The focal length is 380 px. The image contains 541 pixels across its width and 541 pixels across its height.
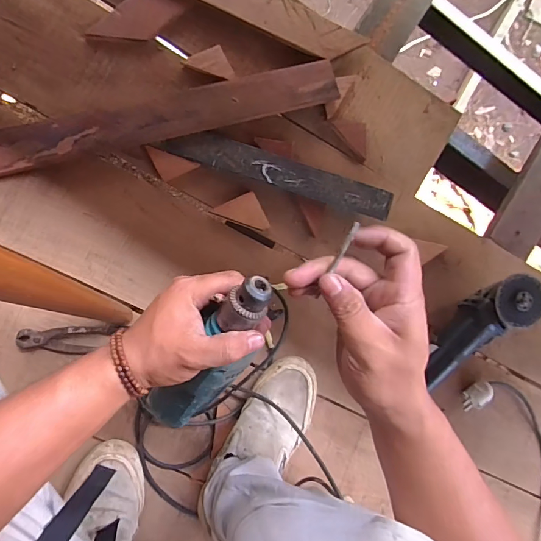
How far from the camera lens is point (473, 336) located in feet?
2.093

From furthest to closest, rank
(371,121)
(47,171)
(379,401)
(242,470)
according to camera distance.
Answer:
(371,121)
(47,171)
(242,470)
(379,401)

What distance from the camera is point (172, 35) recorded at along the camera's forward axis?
600 millimetres

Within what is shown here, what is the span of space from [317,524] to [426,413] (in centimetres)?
12.2

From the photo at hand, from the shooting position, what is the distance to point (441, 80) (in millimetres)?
1455

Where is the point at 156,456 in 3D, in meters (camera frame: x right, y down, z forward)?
(-0.177, 0.288, 0.595)

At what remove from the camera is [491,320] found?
615 millimetres

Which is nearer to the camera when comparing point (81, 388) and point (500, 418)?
point (81, 388)

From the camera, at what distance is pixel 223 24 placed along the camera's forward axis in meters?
0.611

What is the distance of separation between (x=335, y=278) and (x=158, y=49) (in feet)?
1.735

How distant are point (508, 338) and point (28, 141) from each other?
868mm

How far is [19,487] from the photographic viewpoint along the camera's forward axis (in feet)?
0.863

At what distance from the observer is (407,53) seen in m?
1.436

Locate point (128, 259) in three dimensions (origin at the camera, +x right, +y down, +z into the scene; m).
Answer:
(-0.220, -0.017, 0.596)

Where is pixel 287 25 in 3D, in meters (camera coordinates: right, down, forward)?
(0.027, -0.393, 0.616)

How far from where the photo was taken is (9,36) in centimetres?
56.5

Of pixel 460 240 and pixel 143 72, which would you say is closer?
pixel 143 72

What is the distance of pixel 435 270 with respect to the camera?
688 mm

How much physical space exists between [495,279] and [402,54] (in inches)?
44.86

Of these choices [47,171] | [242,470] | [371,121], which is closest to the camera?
[242,470]

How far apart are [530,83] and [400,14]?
12.61 inches

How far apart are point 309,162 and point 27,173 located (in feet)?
1.406
